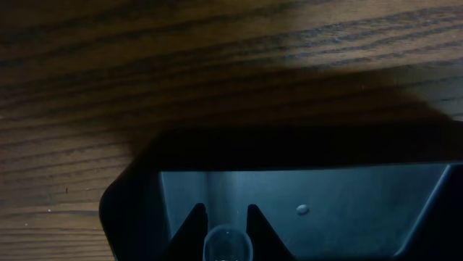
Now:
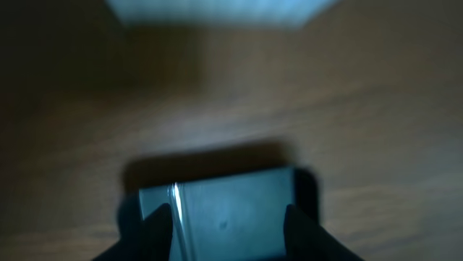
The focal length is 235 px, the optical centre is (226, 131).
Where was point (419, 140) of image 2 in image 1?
out of view
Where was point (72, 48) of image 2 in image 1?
out of view
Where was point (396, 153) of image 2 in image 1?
out of view
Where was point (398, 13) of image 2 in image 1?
out of view
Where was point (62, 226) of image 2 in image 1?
[24, 201]
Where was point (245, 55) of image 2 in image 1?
out of view
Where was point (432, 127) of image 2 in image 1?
out of view
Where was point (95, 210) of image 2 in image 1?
[74, 183]
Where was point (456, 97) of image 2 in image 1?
out of view
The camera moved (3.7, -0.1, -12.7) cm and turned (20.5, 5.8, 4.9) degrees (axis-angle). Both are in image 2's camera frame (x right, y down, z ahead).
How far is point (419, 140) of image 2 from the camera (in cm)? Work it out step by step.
Same point in image 1: out of view, so can't triangulate
Depth by eye ≈ 28.6 cm
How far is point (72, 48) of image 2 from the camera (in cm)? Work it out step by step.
Same point in image 1: out of view, so can't triangulate
Depth by eye ≈ 20.7 cm
